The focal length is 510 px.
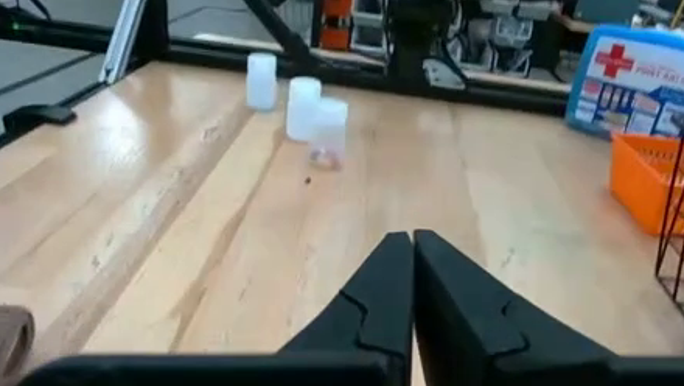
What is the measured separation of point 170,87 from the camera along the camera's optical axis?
0.628 m

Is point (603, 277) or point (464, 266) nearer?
point (464, 266)

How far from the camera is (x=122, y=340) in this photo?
283 millimetres

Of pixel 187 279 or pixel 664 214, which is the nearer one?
pixel 187 279

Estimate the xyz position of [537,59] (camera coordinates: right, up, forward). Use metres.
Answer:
(0.972, 0.662, 2.453)

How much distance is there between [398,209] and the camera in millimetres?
433

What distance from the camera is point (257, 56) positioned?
1.888 feet

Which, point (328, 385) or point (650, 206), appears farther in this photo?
point (650, 206)

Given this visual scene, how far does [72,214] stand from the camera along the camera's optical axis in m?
0.378

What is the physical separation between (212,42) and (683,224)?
64.3 centimetres

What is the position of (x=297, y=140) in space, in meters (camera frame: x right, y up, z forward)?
(-0.046, 0.055, 0.535)

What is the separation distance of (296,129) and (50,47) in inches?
17.29

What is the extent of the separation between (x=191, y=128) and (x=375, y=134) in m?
0.198

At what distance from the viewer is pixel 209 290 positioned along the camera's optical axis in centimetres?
32.4

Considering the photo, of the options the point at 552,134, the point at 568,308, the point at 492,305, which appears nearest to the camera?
the point at 492,305

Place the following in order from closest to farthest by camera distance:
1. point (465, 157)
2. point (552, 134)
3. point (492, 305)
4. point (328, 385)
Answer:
point (328, 385) < point (492, 305) < point (465, 157) < point (552, 134)

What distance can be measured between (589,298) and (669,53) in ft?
1.245

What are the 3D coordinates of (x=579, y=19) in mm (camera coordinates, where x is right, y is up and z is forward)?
(1076, 786, 2211)

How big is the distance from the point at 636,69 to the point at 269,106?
44.7 cm

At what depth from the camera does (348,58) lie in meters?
0.777

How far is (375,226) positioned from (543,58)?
2.351 metres

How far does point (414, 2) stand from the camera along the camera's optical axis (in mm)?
644

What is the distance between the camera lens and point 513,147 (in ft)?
1.920
